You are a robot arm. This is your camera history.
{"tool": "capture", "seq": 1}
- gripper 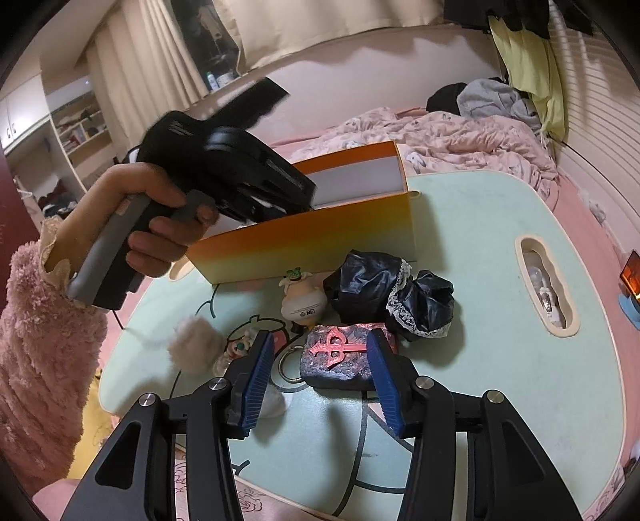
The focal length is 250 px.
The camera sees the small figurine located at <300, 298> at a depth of 19 cm.
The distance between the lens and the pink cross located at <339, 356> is 14 cm.
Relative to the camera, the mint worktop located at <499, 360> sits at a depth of 13 cm.
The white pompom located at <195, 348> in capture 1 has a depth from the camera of 20 cm.
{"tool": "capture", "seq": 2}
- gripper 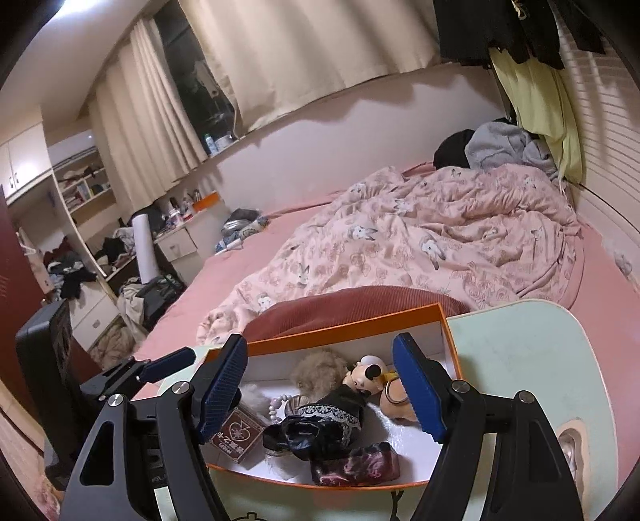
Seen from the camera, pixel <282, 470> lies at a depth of 16 cm.
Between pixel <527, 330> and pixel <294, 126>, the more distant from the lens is pixel <294, 126>.
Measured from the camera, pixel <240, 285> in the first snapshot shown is 27 cm away.
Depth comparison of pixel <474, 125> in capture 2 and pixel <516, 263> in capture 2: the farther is pixel <474, 125> in capture 2.
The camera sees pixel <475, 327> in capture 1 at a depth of 15 cm.
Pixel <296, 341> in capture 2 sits 22 cm from the camera.
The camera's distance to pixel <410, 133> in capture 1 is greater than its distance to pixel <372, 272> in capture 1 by 61 cm.
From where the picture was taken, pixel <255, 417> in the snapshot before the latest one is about 8 cm away.
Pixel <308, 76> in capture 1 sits 106 cm from the camera.
